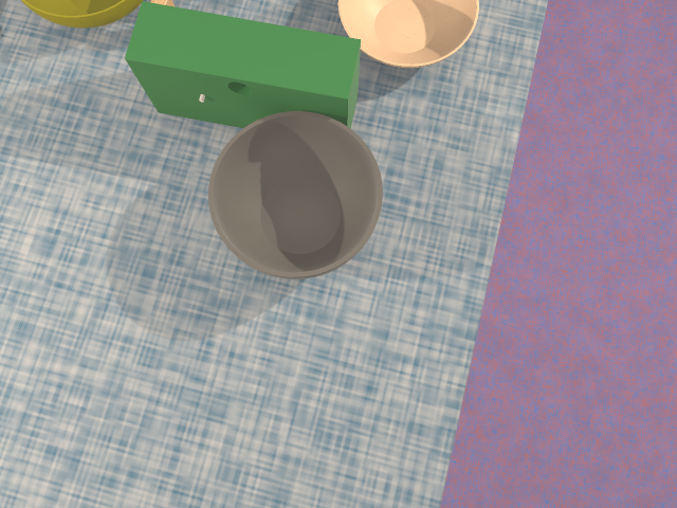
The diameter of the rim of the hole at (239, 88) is 0.9 inches.
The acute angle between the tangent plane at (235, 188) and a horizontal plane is 62 degrees.
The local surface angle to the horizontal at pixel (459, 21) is 46 degrees.
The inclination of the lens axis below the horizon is 76 degrees.
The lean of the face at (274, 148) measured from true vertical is 28 degrees.
